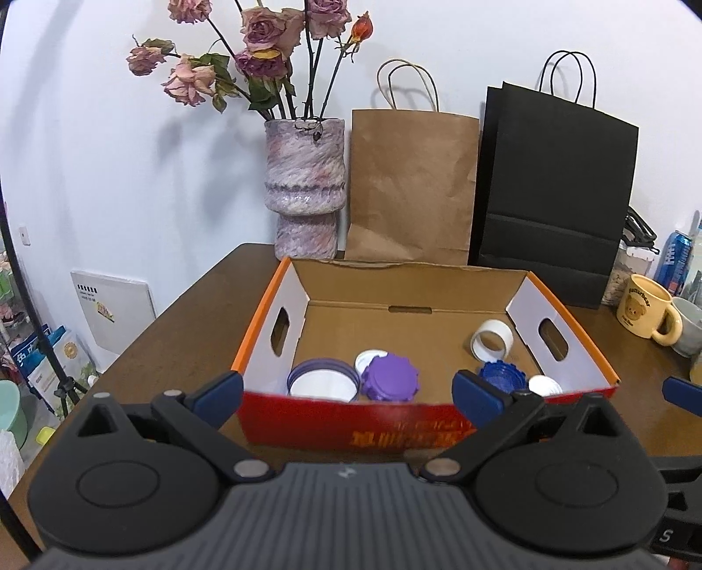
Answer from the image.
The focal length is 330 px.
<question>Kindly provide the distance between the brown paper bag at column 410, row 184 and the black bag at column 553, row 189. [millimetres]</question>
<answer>225 millimetres</answer>
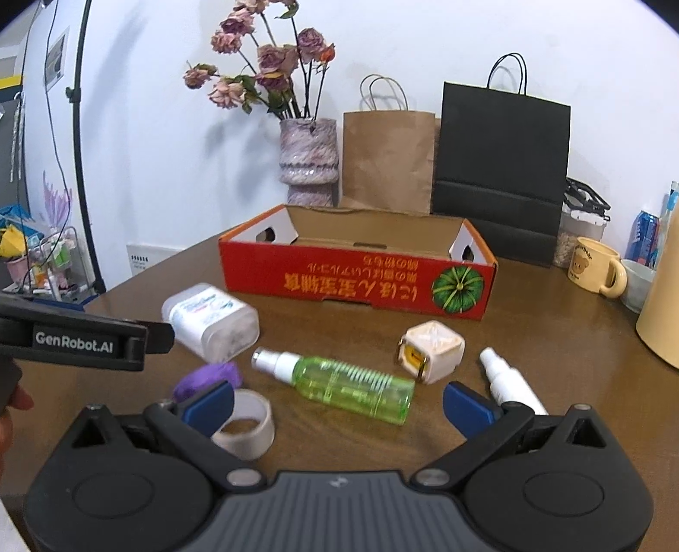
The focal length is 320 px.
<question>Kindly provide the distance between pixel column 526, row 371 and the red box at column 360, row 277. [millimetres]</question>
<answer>205 millimetres</answer>
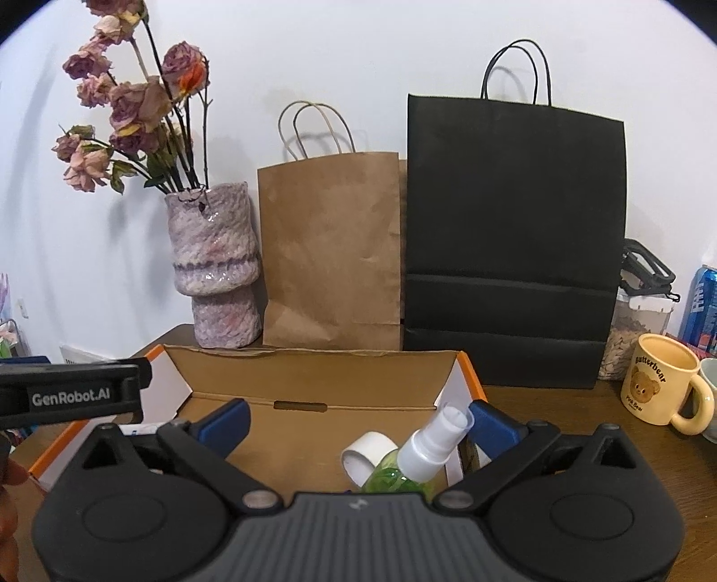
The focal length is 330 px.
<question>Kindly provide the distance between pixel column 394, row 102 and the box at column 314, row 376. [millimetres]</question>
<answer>368 millimetres</answer>
